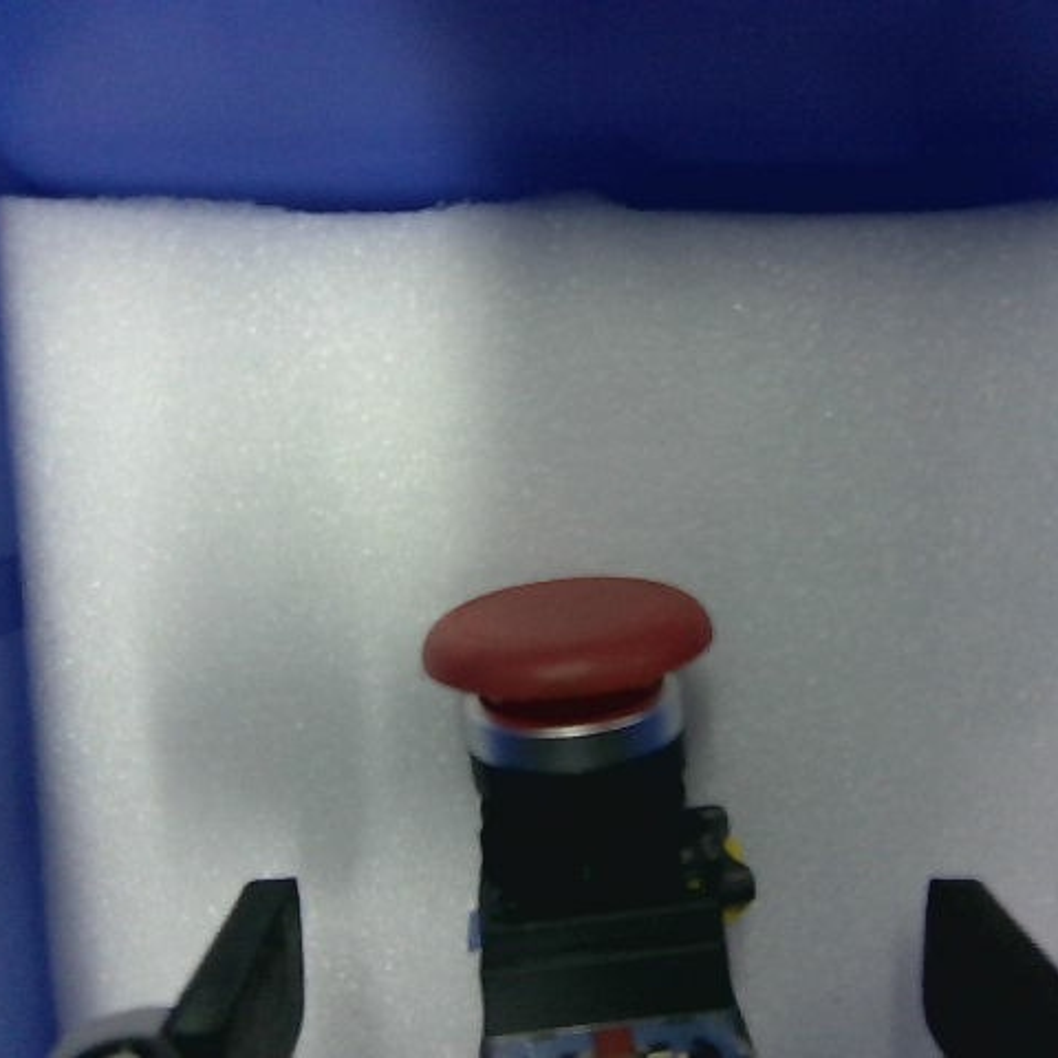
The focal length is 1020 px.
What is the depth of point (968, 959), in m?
0.130
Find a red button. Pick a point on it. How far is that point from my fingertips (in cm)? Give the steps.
Where the fingertips would meet: at (622, 899), depth ≈ 16.0 cm
Red button: at (589, 638), depth ≈ 12.8 cm
Forward = object depth − fingertip depth = 12.8 − 16.0 = -3.2 cm
Right of the fingertips ≈ -0.7 cm
Down from the fingertips ≈ -4.4 cm
Distance = √(forward² + right² + down²) = √((-3.2)² + (-0.7)² + (-4.4)²) = 5.5 cm
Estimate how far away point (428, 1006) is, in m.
0.167
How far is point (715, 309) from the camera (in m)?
0.152
